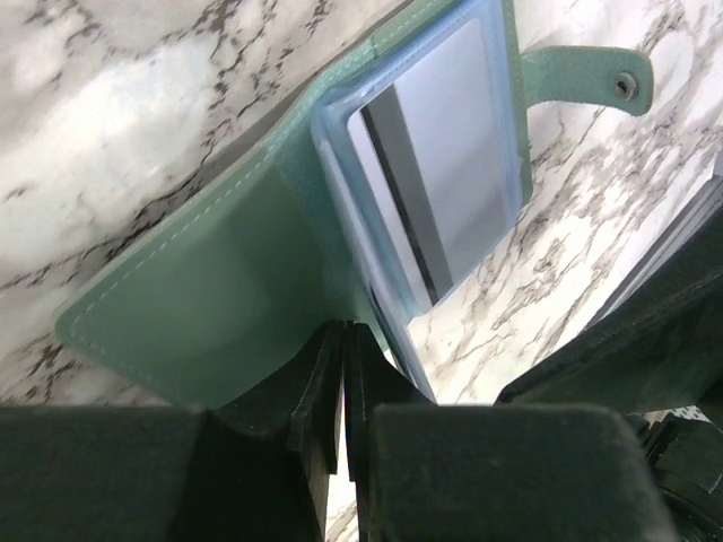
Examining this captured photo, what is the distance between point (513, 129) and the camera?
6.26 inches

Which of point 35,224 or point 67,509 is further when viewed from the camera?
point 35,224

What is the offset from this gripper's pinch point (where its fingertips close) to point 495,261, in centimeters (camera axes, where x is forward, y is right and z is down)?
(6.7, 7.0, -2.6)

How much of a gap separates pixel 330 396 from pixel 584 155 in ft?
0.66

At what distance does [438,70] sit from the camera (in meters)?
0.12

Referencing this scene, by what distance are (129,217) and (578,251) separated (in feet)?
0.87

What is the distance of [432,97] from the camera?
0.413 feet

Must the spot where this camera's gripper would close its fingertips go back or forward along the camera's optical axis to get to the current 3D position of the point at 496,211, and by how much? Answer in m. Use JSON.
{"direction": "forward", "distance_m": 0.024}

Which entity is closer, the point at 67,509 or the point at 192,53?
the point at 67,509

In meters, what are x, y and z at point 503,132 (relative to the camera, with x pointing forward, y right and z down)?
(0.156, 0.049, -0.051)

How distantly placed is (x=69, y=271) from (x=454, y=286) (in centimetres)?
12.7

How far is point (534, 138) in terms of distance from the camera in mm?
195

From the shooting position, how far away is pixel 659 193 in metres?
0.35

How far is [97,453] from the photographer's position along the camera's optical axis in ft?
0.10

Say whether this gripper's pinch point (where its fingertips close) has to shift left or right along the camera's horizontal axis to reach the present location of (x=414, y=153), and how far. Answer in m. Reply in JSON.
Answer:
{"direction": "right", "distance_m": 0.021}

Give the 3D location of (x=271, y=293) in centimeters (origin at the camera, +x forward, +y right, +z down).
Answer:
(12.5, -2.6, 0.5)

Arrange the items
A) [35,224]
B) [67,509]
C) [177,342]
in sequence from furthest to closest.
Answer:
[177,342] → [35,224] → [67,509]

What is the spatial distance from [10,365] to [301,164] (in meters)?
0.08

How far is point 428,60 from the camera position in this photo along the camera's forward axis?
0.394 ft

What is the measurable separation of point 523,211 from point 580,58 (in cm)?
7.4

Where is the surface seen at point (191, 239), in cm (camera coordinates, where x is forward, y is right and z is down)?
(10.3, -4.1, -0.9)

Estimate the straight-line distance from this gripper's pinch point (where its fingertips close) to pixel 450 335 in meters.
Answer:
0.08

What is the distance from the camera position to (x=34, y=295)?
0.303ft

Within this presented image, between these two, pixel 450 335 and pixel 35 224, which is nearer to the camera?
pixel 35 224

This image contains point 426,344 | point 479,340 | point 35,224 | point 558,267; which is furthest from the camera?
point 558,267

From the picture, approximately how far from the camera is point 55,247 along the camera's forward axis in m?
0.09

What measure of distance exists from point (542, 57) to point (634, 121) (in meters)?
0.13
